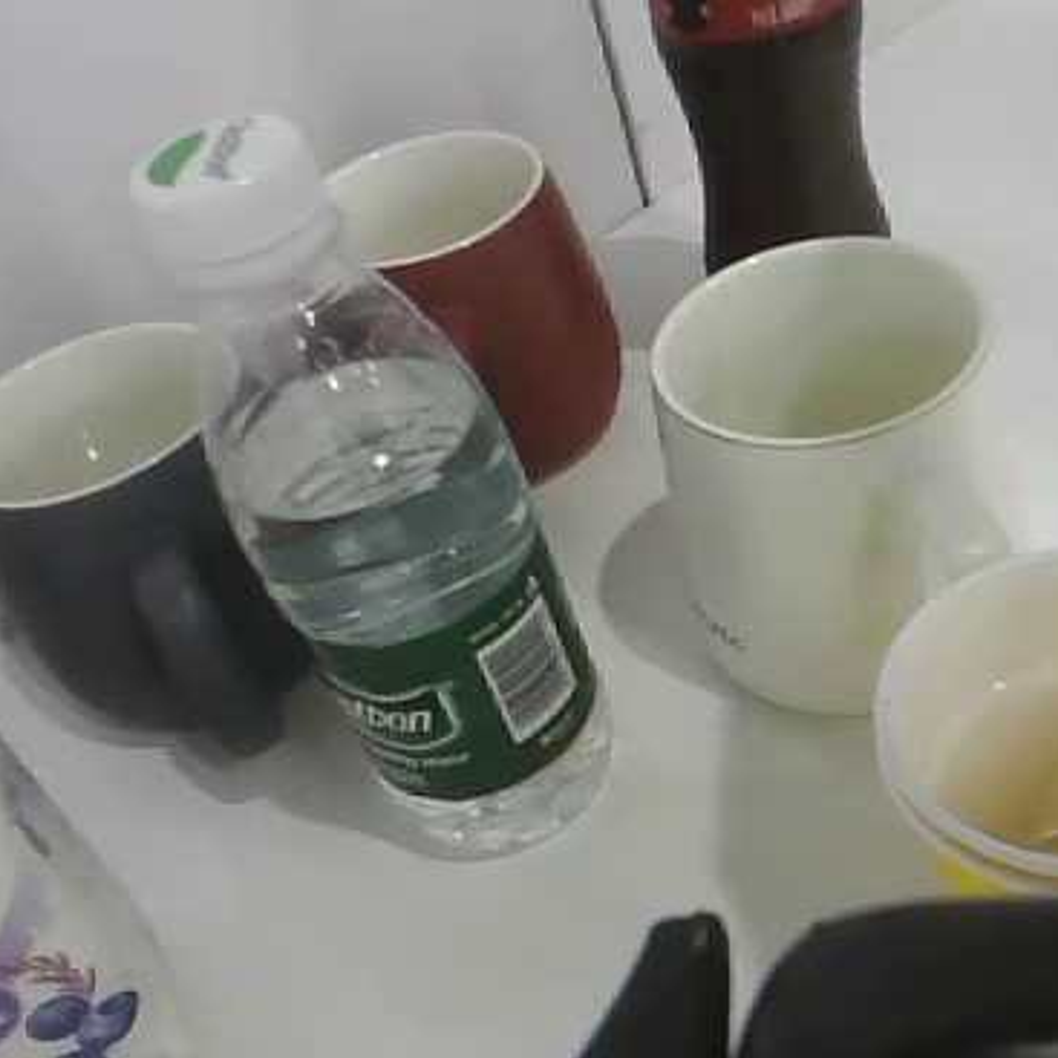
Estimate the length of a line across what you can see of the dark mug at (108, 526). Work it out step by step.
Real size ≈ 11.2 cm
Edges: (52, 349), (175, 733)
Apparent size = √((175 - 52)² + (733 - 349)²) = 403 px
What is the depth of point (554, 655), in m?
0.322
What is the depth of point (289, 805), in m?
0.372
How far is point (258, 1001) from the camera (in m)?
0.331
